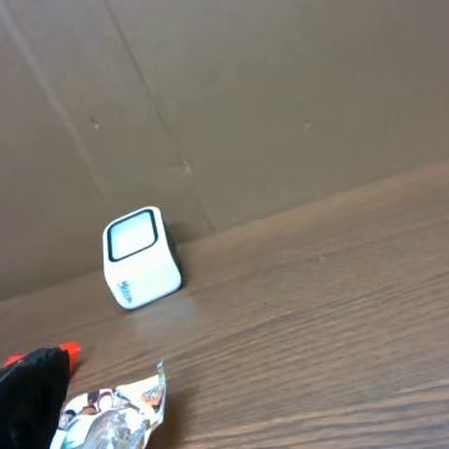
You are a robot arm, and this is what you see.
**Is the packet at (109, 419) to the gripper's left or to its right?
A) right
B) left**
B) left

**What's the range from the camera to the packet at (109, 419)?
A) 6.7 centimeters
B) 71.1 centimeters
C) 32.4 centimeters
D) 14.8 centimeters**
C) 32.4 centimeters

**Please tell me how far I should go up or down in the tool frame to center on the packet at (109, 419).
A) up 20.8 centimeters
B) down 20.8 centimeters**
B) down 20.8 centimeters

